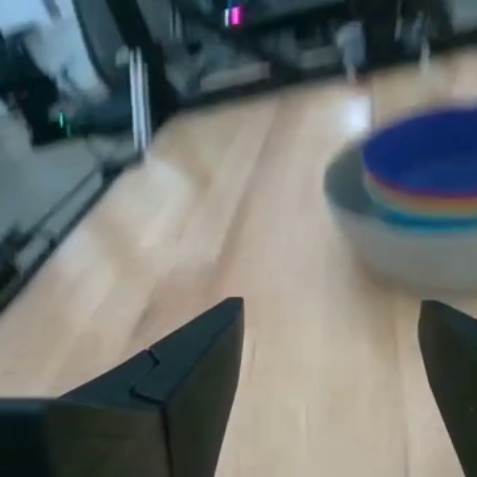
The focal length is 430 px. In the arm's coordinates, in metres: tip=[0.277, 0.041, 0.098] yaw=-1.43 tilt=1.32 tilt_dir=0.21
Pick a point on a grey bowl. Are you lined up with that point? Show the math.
Grey bowl: pixel (472, 259)
Spot straight below the gripper: below the picture
Error right in the picture ≈ 0.065 m
Error up in the picture ≈ 0.112 m
Picture right, in the arm's axes = (cos(yaw), sin(yaw)) = (cos(-1.43), sin(-1.43)) = (0.140, -0.990)
Picture up, in the arm's axes = (-sin(yaw), cos(yaw)) = (0.990, 0.140)
Move = error right * picture right + error up * picture up = 0.065 * (0.140, -0.990) + 0.112 * (0.990, 0.140) = (0.120, -0.049) m
Goal = tip + move = (0.277, 0.041) + (0.120, -0.049) = (0.397, -0.008) m
Length of the move = sqrt(0.120^2 + (-0.049)^2) = 0.130 m
Lined up (within 0.02 m)? 0.130 >= 0.02, so no
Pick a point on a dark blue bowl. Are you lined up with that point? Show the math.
Dark blue bowl: pixel (464, 151)
Spot straight below the gripper: below the picture
Error right in the picture ≈ 0.092 m
Error up in the picture ≈ 0.212 m
Picture right, in the arm's axes = (cos(yaw), sin(yaw)) = (cos(-1.43), sin(-1.43)) = (0.140, -0.990)
Picture up, in the arm's axes = (-sin(yaw), cos(yaw)) = (0.990, 0.140)
Move = error right * picture right + error up * picture up = 0.092 * (0.140, -0.990) + 0.212 * (0.990, 0.140) = (0.223, -0.061) m
Goal = tip + move = (0.277, 0.041) + (0.223, -0.061) = (0.500, -0.020) m
Length of the move = sqrt(0.223^2 + (-0.061)^2) = 0.231 m
Lined up (within 0.02 m)? 0.231 >= 0.02, so no
